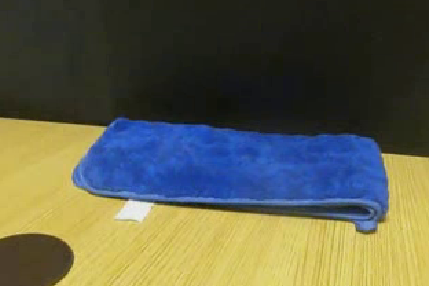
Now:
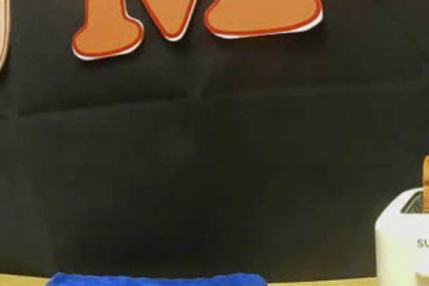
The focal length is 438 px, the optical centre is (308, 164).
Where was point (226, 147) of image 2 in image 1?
out of view
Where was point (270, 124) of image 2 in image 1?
out of view
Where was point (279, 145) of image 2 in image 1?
out of view
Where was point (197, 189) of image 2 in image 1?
[324, 32]
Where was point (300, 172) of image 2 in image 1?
out of view
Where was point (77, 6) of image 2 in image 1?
out of view
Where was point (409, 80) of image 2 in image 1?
out of view
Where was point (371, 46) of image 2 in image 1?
out of view
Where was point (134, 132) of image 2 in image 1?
out of view
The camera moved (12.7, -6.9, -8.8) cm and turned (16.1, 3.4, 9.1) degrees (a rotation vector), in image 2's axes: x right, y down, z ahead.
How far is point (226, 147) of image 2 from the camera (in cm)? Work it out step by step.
Match in image 1: out of view, so can't triangulate
Depth by eye ≈ 57.8 cm
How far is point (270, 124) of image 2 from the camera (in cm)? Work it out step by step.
Match in image 1: out of view, so can't triangulate
Depth by eye ≈ 56.6 cm
